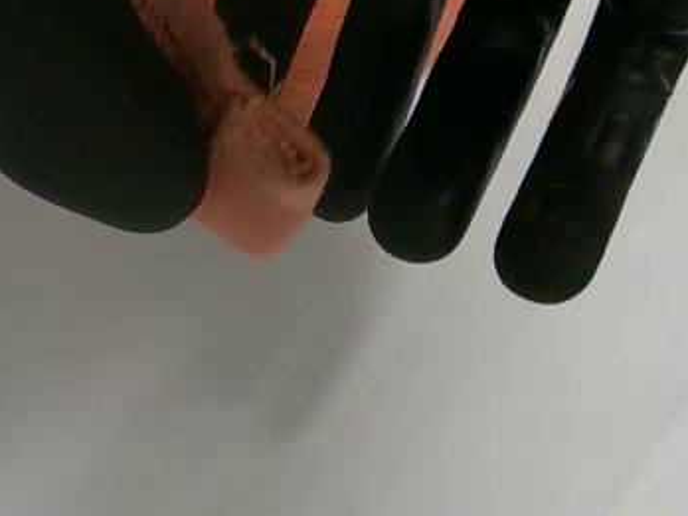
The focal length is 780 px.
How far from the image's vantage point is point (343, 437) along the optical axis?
212 mm

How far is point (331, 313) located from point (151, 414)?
0.058 meters

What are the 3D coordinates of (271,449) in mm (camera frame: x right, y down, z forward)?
(-19, 50, 201)

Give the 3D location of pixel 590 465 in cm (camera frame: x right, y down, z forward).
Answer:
(8.0, 6.8, 25.7)

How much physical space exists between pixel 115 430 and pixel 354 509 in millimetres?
69

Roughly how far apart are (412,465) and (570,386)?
69mm

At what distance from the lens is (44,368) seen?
0.577 ft

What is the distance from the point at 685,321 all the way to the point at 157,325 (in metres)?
0.205

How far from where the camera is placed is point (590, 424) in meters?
0.261

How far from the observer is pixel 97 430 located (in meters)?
0.179

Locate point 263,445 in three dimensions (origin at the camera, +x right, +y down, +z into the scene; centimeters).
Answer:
(-2.1, 4.9, 20.0)

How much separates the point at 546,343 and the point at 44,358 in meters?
0.158

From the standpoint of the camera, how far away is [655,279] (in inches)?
11.61

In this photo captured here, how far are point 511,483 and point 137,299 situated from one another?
12.8cm

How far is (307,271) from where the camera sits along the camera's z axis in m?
0.216

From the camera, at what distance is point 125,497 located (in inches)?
7.07

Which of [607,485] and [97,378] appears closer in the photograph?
[97,378]

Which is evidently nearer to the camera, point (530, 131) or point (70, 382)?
point (70, 382)

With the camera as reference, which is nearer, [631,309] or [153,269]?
[153,269]

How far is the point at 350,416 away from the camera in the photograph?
0.703 ft

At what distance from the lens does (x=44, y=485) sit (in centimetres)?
17.1
